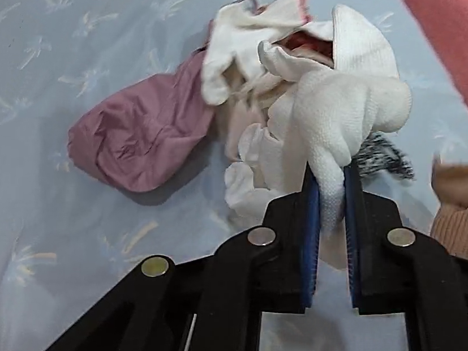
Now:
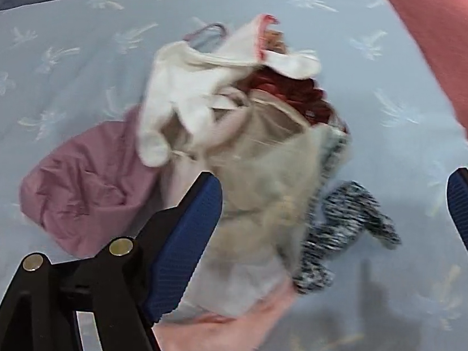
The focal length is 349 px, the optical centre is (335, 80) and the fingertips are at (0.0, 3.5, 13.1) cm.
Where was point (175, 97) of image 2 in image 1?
[234, 49]
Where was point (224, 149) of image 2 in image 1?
[271, 95]
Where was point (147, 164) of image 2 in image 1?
[209, 103]
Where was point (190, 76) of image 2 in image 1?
[242, 33]
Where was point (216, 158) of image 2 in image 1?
[265, 101]
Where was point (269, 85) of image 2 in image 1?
[306, 45]
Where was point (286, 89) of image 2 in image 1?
[320, 49]
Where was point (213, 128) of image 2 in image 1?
[264, 76]
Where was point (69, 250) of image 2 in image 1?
[127, 186]
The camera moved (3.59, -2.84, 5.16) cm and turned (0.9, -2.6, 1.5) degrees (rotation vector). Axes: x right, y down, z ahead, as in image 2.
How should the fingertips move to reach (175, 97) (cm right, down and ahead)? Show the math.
Same point in image 1: (234, 49)
Lens distortion: too large to triangulate
Estimated depth ~ 20.0 cm
Right of the camera ~ -9.9 cm
Down from the camera ~ 1.1 cm
From the fingertips = (right, down, depth) - fingertips = (-9.9, 1.1, 20.0) - (0.0, 3.5, 13.1) = (-9.9, -2.4, 6.9) cm
Between the fingers? no
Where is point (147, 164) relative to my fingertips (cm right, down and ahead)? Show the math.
Same point in image 1: (209, 103)
Lens distortion: too large to triangulate
Estimated depth ~ 18.0 cm
Right of the camera ~ -11.1 cm
Down from the camera ~ 4.9 cm
From the fingertips = (right, down, depth) - fingertips = (-11.1, 4.9, 18.0) - (0.0, 3.5, 13.1) = (-11.1, 1.4, 4.9) cm
Between the fingers? no
